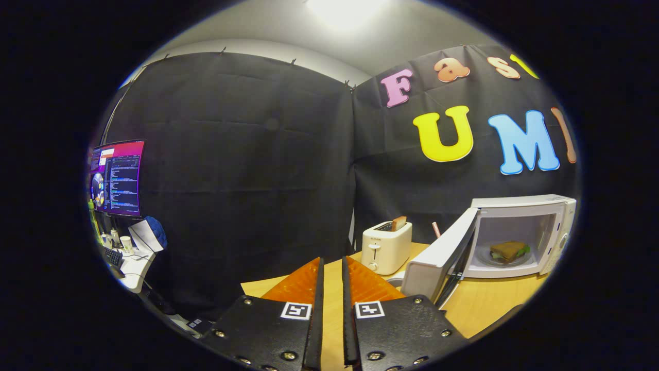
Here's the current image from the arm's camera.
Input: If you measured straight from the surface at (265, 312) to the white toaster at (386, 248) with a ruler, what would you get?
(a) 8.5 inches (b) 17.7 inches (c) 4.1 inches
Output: b
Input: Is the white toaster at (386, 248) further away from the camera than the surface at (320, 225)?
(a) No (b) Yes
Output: a
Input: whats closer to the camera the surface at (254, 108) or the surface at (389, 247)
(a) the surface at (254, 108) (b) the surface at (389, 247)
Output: b
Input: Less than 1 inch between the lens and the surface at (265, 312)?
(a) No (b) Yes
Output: a
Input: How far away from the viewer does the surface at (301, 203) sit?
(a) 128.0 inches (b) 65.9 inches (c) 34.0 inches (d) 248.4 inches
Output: c
